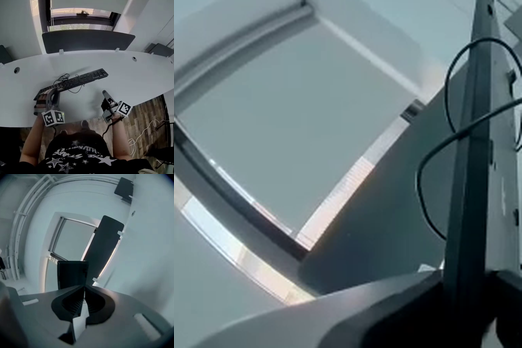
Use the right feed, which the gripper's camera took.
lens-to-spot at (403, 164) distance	507 millimeters
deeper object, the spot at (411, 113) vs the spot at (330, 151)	the spot at (411, 113)
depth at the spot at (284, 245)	740 millimeters
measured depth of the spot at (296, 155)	780 millimeters
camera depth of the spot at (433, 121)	553 millimeters
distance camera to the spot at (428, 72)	813 millimeters
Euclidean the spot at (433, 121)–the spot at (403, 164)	149 millimeters
